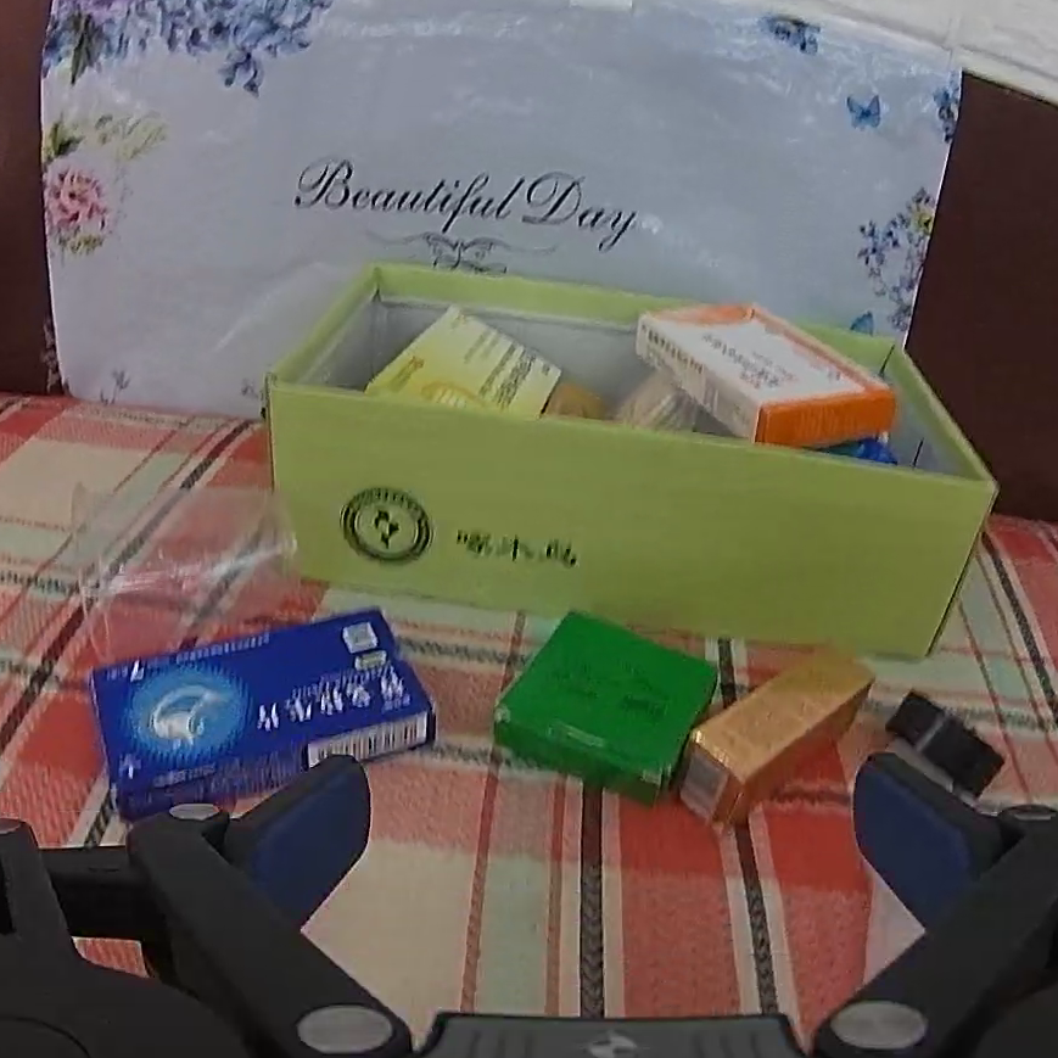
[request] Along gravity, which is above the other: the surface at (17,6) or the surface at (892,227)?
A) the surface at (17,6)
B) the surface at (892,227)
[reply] A
